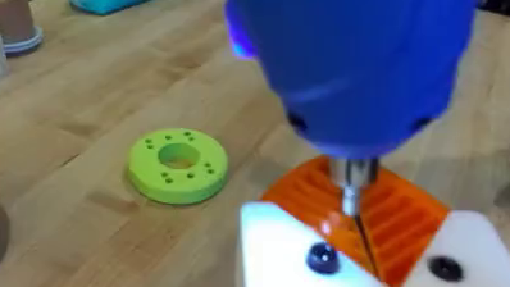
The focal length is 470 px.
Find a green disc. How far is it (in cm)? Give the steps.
Position in the image: (177, 163)
Endpoints: (128, 166), (227, 166)
Apparent span = 227 - 128 = 99 px
Actual span: about 8.6 cm
Depth = focal length * actual span / apparent span = 470 * 8.6 / 99 = 40.8 cm
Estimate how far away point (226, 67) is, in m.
0.594
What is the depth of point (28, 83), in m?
0.526
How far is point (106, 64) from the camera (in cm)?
57.5
